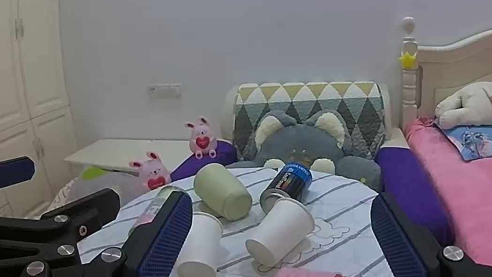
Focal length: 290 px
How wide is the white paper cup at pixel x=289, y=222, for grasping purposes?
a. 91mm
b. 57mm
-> b.
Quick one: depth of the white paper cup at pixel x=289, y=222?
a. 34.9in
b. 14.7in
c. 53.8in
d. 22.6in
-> b.
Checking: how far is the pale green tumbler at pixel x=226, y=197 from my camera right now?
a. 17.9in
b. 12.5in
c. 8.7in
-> a.
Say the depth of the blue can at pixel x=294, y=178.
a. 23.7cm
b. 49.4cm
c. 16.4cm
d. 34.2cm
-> b.
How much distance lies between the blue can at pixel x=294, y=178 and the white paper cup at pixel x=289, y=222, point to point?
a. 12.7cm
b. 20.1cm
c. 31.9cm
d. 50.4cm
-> a.
